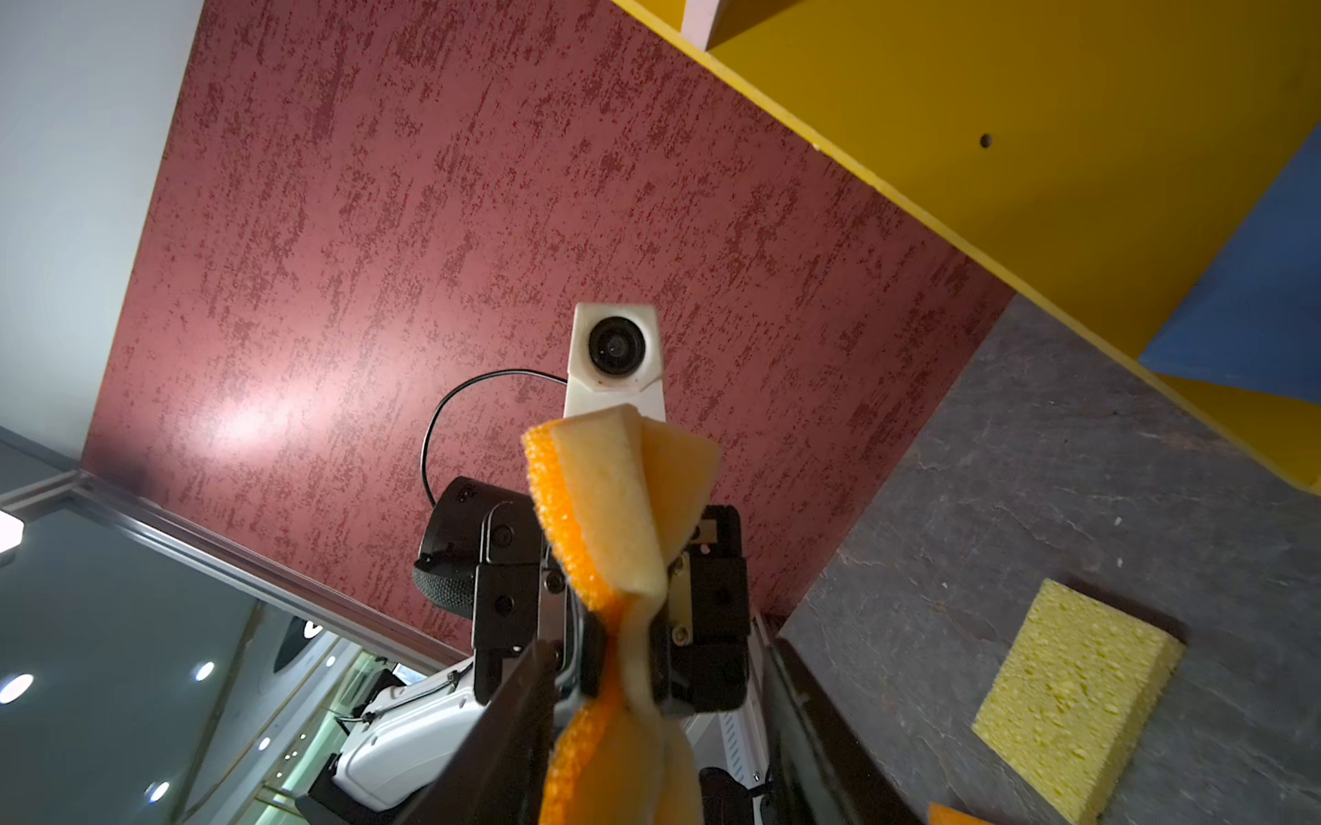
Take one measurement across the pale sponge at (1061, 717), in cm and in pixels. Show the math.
Physical size ≈ 11.9 cm
Edge pixels: (1028, 783), (1116, 610)
Size in pixels = √((1116 − 1028)² + (783 − 610)²) = 194 px
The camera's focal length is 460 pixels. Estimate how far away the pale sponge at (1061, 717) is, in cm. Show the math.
Distance = focal length × physical size ÷ size in pixels = 460 × 11.9 ÷ 194 = 28.2 cm
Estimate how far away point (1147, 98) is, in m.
0.206
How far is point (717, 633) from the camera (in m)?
0.173
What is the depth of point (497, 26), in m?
0.517
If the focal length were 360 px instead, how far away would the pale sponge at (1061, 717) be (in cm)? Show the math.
Distance = focal length × physical size ÷ size in pixels = 360 × 11.9 ÷ 194 = 22.1 cm
